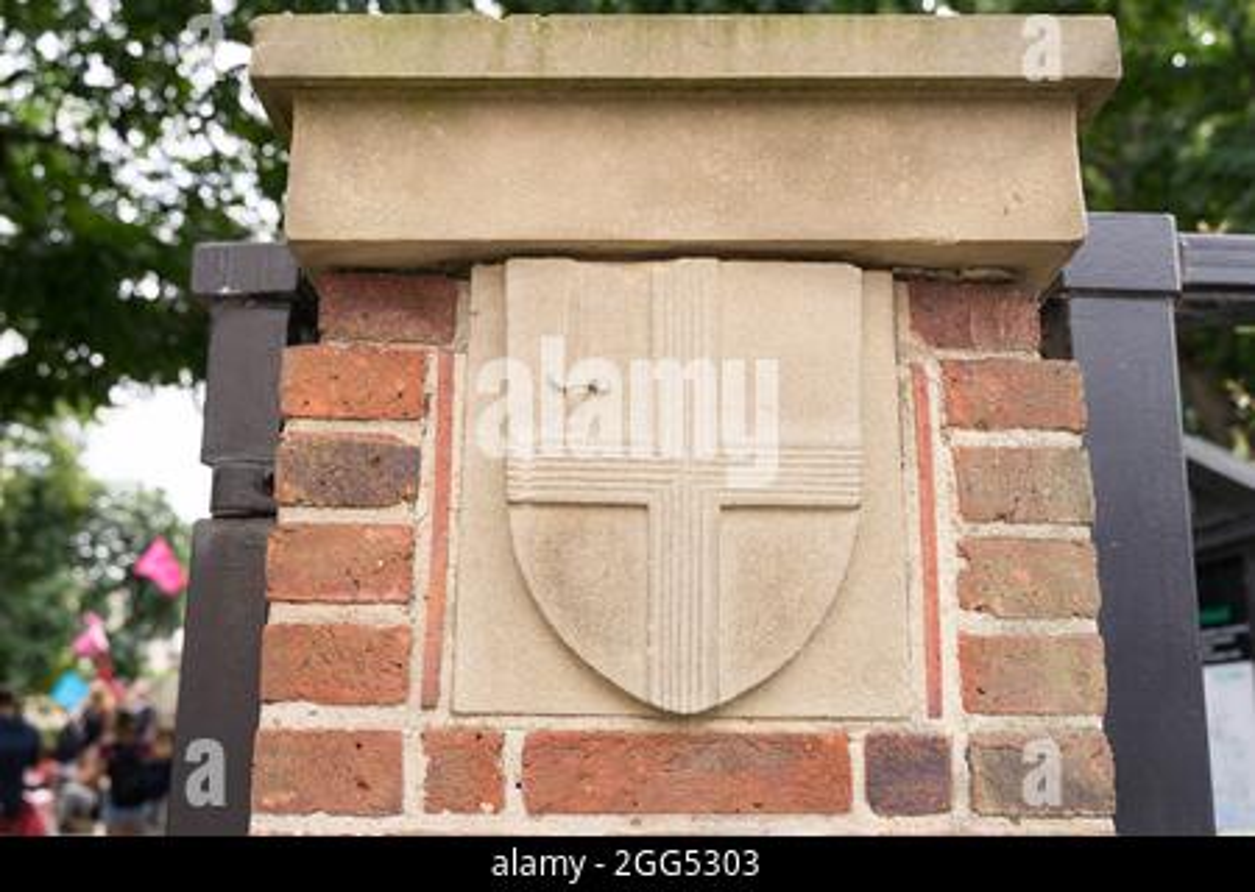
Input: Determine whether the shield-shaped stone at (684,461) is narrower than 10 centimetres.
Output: no
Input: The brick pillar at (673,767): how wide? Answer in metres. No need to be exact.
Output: 0.59 metres
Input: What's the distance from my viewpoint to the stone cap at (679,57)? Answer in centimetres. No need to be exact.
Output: 148 centimetres
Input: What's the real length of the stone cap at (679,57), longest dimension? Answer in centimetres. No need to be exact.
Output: 62 centimetres
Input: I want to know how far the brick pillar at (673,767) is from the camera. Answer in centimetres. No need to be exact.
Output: 144 centimetres
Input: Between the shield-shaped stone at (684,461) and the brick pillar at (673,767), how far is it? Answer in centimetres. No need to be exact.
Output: 22 centimetres
